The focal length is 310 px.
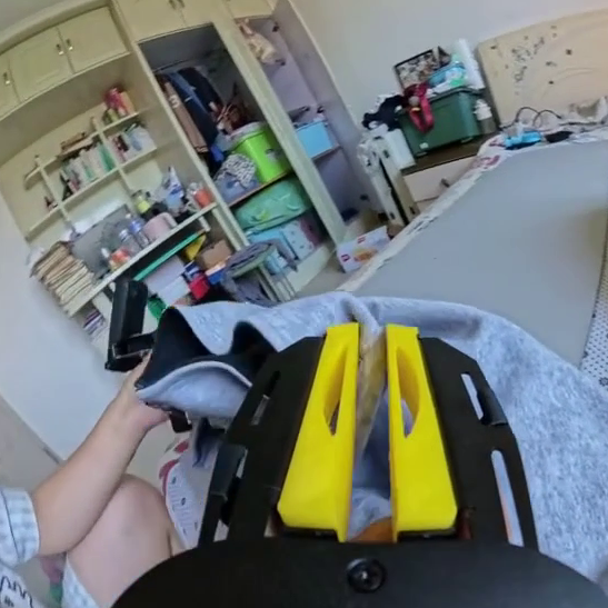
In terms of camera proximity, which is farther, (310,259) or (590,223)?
(310,259)

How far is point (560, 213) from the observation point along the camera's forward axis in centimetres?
58.9

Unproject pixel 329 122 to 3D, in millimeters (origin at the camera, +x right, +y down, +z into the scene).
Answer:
(208, -2108, 3349)

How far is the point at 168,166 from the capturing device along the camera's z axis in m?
2.98

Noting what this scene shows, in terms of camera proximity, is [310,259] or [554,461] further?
[310,259]

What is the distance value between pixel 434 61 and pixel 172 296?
124.61 inches

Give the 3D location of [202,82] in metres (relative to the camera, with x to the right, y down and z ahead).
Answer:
(-1.155, -2.272, 2.804)

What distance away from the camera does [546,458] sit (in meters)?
0.19

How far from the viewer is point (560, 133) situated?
1.23 m

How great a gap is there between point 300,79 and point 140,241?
2.48 m

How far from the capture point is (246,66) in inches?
101.65

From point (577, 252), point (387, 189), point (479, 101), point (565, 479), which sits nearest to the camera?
point (565, 479)

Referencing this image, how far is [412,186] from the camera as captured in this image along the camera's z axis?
233.4cm

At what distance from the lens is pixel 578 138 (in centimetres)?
110.5

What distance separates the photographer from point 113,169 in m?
2.74

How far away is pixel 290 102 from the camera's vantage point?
133.79 inches

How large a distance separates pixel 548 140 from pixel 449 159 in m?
0.79

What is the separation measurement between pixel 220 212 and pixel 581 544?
3.05m

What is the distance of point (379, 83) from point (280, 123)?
1.04m

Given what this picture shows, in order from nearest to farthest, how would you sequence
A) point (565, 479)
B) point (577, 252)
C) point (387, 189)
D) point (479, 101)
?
point (565, 479) < point (577, 252) < point (479, 101) < point (387, 189)

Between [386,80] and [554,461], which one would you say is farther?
[386,80]

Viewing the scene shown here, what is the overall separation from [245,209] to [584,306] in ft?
9.92

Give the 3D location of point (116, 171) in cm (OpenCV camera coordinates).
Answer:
(-192.6, -131.7, 278.2)
